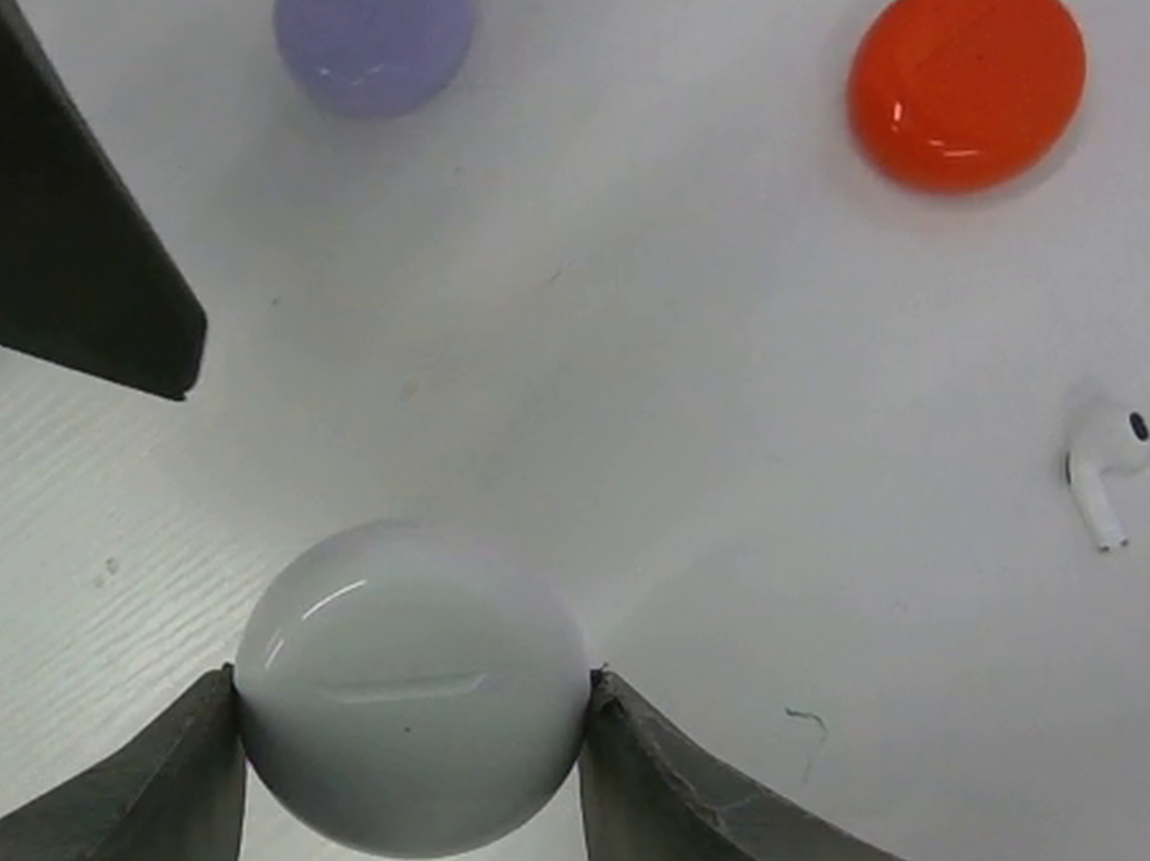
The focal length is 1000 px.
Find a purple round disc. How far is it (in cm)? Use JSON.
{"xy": [374, 37], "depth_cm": 24.5}
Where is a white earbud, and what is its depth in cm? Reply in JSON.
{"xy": [1112, 440], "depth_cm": 21.6}
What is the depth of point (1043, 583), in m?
0.225
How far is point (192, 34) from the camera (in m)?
0.269
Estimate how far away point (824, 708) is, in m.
0.231
